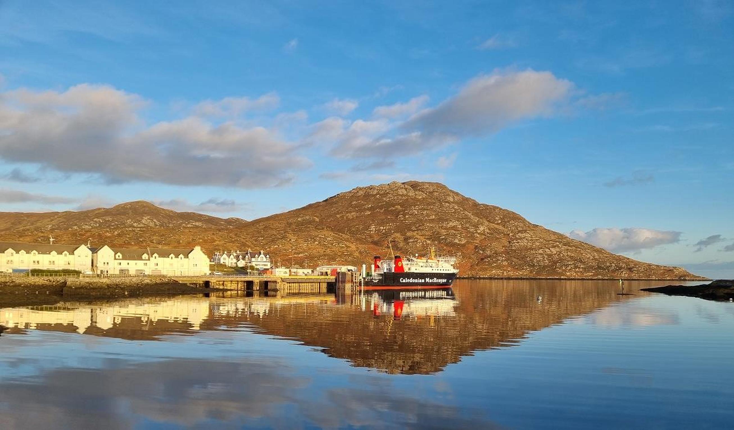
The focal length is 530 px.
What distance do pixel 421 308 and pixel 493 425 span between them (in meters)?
57.3

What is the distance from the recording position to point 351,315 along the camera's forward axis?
200ft

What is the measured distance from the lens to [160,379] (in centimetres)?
2391

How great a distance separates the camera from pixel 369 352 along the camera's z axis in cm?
3325

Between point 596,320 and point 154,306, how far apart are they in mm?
52595

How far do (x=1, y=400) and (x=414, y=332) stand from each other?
99.3 feet

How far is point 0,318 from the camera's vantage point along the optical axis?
48500 millimetres

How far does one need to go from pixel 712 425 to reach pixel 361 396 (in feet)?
41.3

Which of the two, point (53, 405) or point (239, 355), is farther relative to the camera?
point (239, 355)

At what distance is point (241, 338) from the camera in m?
39.0

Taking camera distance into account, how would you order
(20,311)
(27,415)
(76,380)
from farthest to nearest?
(20,311), (76,380), (27,415)

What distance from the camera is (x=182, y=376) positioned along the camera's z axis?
81.3 ft

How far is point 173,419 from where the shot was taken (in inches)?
709

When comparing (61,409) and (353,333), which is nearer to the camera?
(61,409)

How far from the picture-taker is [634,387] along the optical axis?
2445 centimetres

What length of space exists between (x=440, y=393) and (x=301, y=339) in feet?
60.3

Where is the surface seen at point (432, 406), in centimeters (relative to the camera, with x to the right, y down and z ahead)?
(247, 726, 2023)

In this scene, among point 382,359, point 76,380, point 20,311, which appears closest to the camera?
point 76,380

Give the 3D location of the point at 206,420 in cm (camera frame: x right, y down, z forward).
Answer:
(-541, 694, 1805)

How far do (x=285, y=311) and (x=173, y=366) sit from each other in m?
37.9

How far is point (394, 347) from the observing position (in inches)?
1394

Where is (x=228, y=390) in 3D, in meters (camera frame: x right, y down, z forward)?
(-5.76, 7.31, 22.23)

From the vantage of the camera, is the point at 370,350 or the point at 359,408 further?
the point at 370,350
